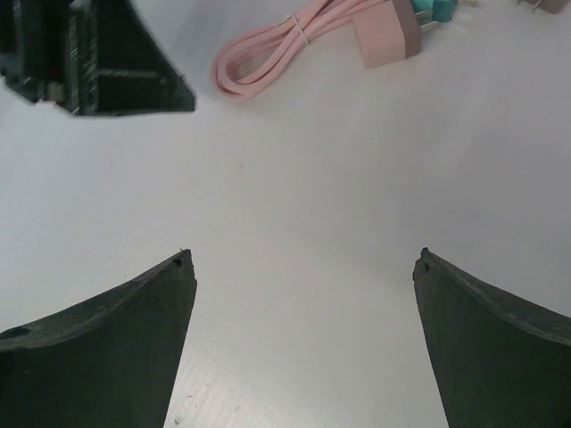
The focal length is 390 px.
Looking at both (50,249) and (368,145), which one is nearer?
(368,145)

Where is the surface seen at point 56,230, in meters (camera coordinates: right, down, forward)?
(-0.199, 0.014, 0.347)

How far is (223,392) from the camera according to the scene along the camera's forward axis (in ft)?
0.902

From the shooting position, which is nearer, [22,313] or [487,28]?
[487,28]

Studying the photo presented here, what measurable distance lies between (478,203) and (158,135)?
10.56 inches

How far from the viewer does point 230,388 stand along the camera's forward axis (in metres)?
0.274

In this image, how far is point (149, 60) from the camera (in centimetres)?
23.6

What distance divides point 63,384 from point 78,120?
361 millimetres

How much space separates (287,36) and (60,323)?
296 millimetres

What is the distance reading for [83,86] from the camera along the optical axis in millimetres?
213

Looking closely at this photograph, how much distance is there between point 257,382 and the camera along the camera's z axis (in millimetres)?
271

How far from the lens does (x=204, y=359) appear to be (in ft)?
0.933

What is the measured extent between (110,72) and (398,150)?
19.8 centimetres

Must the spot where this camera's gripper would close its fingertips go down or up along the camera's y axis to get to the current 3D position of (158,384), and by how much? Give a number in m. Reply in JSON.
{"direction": "down", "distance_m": 0.032}

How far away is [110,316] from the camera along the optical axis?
0.288 feet

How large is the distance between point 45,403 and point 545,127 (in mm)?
314

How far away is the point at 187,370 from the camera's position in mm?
285

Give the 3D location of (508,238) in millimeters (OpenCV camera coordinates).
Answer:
(151, 17, 251)

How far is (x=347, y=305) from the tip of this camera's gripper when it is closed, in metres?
0.133

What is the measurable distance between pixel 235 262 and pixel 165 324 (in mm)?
180

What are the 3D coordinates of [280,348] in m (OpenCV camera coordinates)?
(-0.003, 0.095, 0.272)

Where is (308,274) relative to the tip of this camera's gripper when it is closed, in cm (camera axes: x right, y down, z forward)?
(0.9, 2.7, 13.1)

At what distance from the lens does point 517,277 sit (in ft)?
0.799

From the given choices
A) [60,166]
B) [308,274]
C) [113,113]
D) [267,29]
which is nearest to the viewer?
[113,113]

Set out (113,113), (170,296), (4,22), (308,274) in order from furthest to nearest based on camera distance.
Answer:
1. (308,274)
2. (113,113)
3. (4,22)
4. (170,296)

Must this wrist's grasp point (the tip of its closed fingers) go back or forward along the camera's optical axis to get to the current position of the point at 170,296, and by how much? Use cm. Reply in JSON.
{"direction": "back", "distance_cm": 2.8}

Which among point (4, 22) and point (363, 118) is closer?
point (4, 22)
